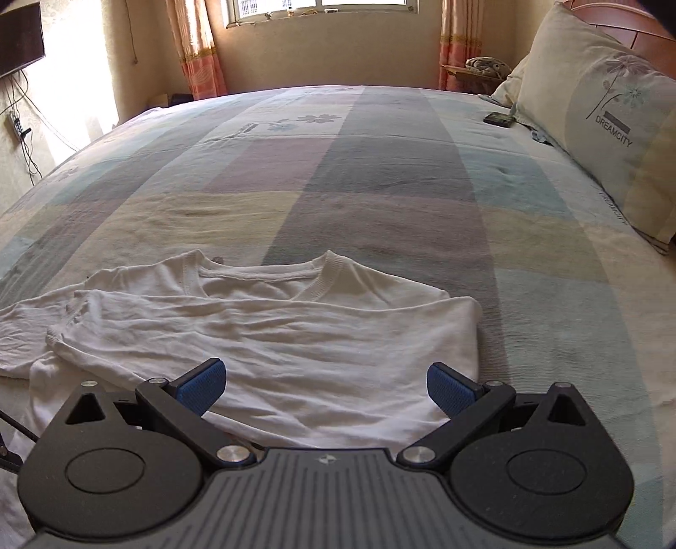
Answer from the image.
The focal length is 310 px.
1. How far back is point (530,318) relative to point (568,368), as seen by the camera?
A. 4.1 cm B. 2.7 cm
A
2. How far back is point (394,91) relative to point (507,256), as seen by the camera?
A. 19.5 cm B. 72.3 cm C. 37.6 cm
B
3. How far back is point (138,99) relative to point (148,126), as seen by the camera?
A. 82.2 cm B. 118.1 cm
A
